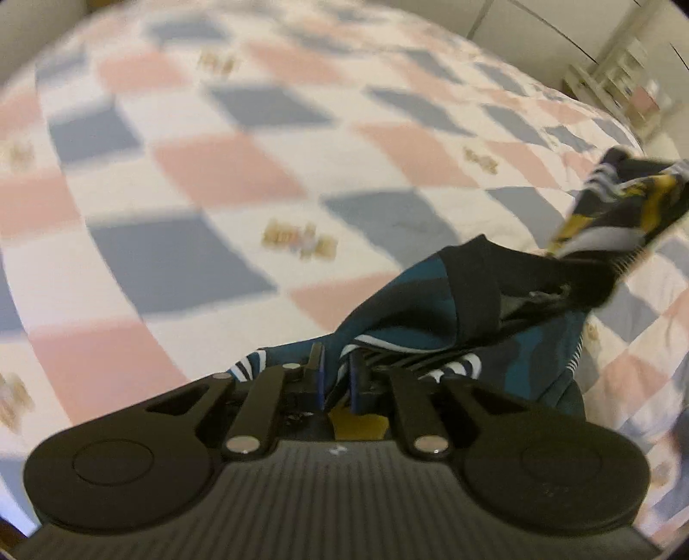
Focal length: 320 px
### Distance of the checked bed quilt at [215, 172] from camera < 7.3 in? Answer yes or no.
No.

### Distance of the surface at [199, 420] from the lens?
The distance from the camera to the surface at [199, 420] is 6.6 cm.

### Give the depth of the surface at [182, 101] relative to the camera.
From the lens, the surface at [182, 101] is about 38.5 cm away.

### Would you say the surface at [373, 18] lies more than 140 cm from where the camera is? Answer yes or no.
No.

